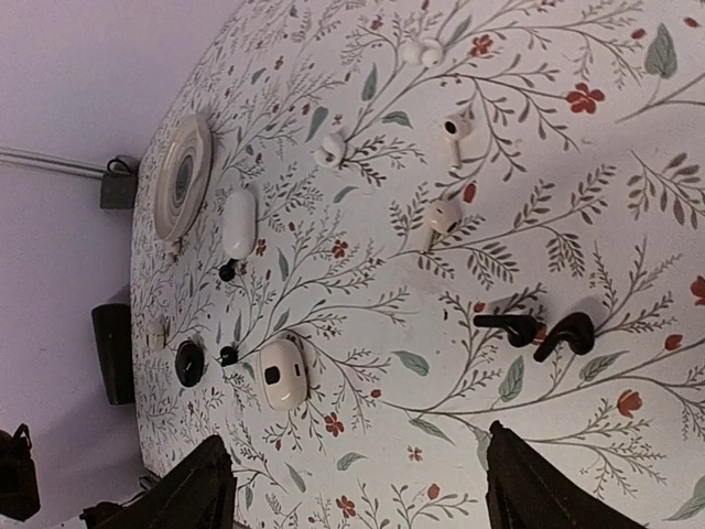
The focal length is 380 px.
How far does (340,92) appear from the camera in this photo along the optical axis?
0.278 meters

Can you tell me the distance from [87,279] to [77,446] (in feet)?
1.248

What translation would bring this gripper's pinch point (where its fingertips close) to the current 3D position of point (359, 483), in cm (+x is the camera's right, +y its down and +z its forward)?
(0.2, 9.5, 12.9)

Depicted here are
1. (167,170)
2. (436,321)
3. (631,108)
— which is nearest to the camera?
(631,108)

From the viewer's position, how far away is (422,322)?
0.672 ft

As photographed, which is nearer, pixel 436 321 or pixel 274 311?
pixel 436 321

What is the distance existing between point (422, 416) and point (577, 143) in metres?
0.164

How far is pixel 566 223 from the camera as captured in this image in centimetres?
15.3

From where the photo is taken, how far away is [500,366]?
0.170m

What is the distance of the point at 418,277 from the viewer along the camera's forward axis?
0.210 metres

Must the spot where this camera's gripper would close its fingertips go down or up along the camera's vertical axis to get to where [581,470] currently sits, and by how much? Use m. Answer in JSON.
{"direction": "down", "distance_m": 0.042}

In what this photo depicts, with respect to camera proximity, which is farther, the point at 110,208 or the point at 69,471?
the point at 110,208

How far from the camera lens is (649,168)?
0.412 ft

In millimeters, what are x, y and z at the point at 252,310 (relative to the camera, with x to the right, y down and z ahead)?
(-93, 44, 333)

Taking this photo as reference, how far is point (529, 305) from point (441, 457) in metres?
0.096

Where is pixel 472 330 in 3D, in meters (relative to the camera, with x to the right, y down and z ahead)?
(0.060, 0.034, 0.183)

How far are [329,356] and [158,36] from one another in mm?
601

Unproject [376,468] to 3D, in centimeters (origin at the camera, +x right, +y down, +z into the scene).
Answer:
(1.4, 13.1, 21.4)

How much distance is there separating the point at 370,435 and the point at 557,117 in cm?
21.3

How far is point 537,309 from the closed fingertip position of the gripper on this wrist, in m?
0.111

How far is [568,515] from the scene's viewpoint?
0.169 feet

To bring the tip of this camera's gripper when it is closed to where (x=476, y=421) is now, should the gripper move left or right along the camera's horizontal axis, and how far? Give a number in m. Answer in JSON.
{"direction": "right", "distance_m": 0.061}

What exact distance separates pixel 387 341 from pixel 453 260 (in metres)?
0.064

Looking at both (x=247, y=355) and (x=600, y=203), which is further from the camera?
(x=247, y=355)

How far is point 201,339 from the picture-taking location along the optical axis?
412 mm

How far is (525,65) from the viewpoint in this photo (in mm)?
170

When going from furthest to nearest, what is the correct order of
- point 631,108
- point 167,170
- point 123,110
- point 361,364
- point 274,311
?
1. point 123,110
2. point 167,170
3. point 274,311
4. point 361,364
5. point 631,108
